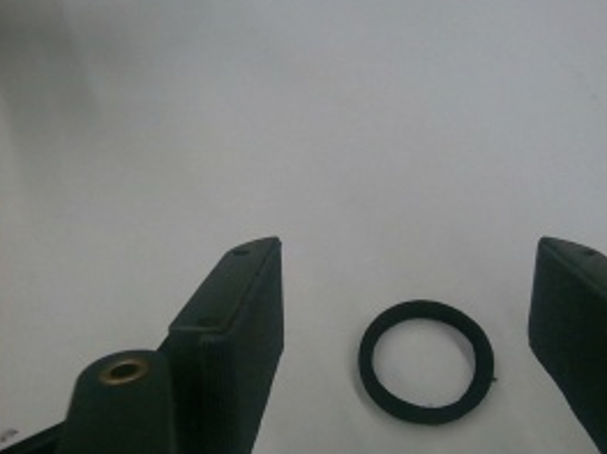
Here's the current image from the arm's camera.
How far into the scene is the spot at (40, 289), counting from the camera? Roughly is fine.
Answer:
About 202 mm from the camera.
Can you tell how far the spot at (467, 314) is from the camera? Roughly is fine.
Answer:
The camera is 182 mm from the spot at (467, 314).
Compute the norm of the vector from the spot at (40, 289) to the spot at (298, 72). Roughly is fine.
Answer:
roughly 160 mm
How far is the spot at (298, 72) from me, looking through this camera? Roughly is fine.
Answer:
270 mm.
The spot at (8, 157) is further than the spot at (227, 429) by how much? Roughly is fine.
Answer:
Depth difference is 173 mm.
